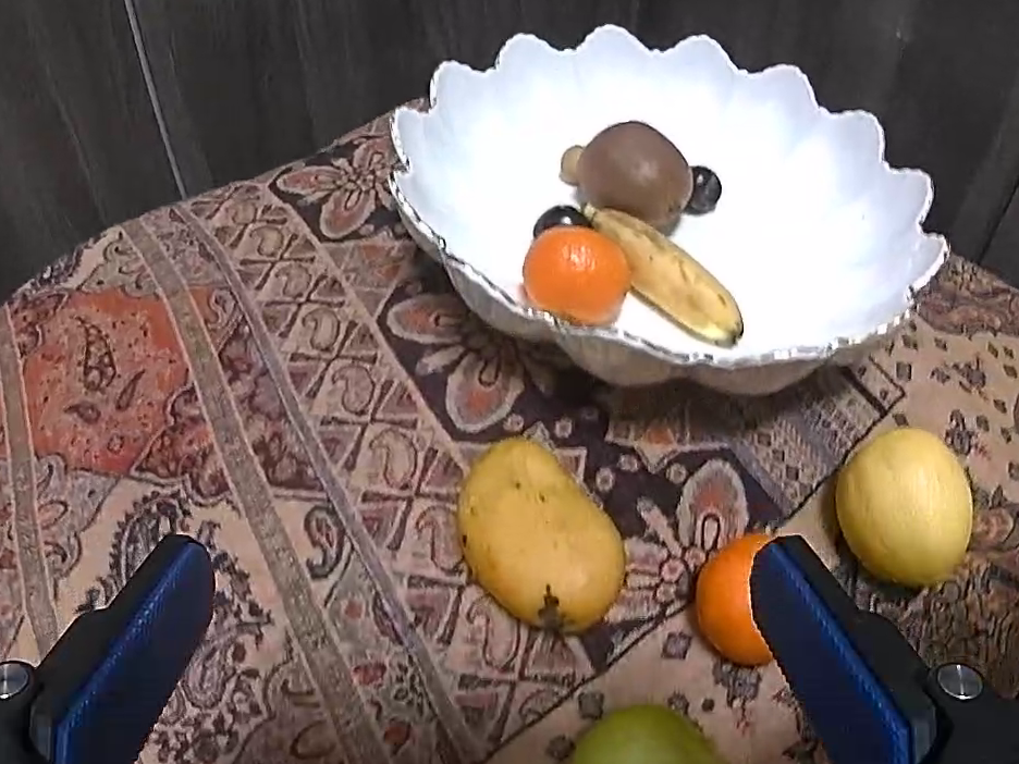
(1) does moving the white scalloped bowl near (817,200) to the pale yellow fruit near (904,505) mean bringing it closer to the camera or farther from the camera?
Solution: Closer.
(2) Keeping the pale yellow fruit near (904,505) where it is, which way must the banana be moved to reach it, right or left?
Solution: Right.
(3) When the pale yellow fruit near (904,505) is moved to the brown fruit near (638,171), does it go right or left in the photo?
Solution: Left.
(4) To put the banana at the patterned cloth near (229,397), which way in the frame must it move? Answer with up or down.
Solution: Down.
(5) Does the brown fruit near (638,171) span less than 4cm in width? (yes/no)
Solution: No.
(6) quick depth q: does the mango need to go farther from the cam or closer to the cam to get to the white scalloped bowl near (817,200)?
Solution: Farther.
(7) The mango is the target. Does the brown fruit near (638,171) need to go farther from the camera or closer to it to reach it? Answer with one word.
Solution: Closer.
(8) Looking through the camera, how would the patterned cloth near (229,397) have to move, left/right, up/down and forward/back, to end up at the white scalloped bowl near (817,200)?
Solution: Right: 31.2cm; up: 11.0cm; forward: 6.6cm.
